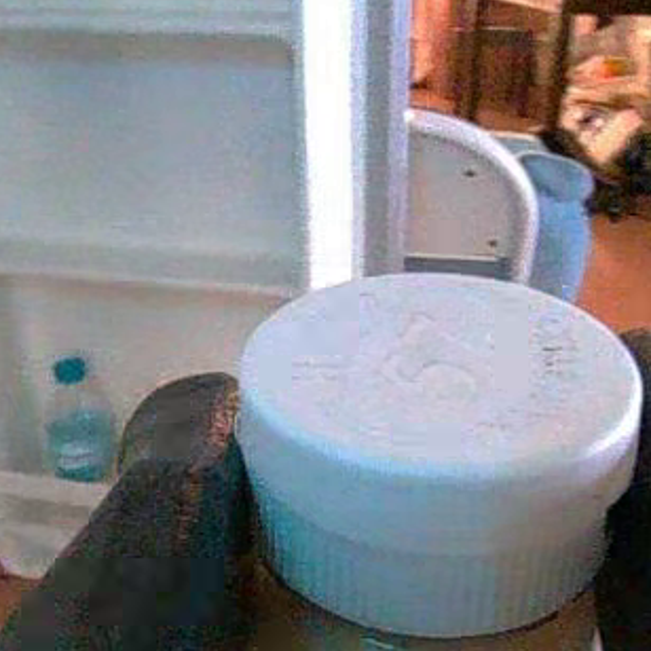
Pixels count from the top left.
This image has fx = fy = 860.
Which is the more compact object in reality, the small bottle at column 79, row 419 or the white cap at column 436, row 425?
the white cap
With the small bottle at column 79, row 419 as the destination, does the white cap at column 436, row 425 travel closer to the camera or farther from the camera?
farther
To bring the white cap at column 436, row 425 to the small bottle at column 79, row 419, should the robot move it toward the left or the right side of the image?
left
